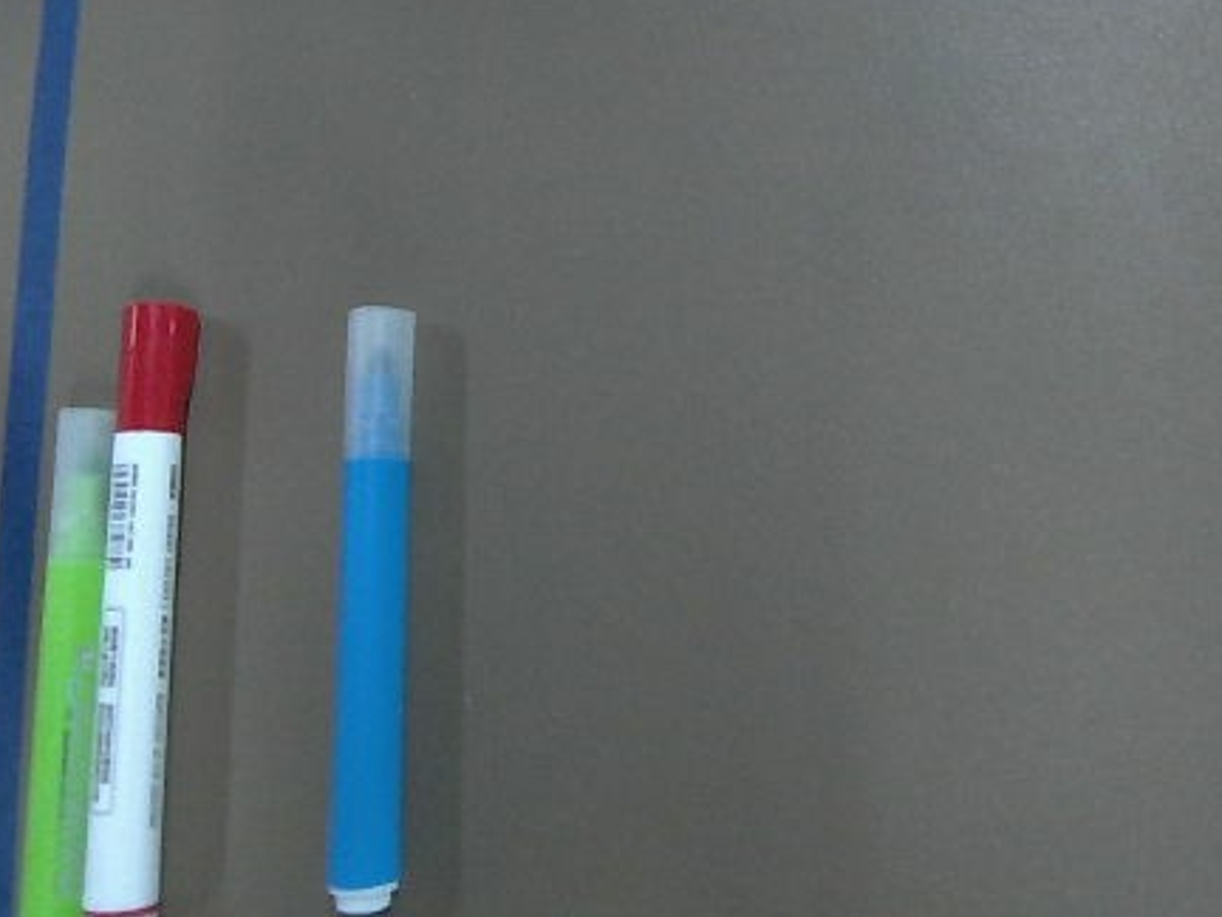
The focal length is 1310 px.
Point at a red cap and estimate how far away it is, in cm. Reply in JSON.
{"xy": [156, 363], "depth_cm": 31.0}
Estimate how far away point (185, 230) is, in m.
0.33
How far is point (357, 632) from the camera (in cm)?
29.2
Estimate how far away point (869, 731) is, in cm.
28.9
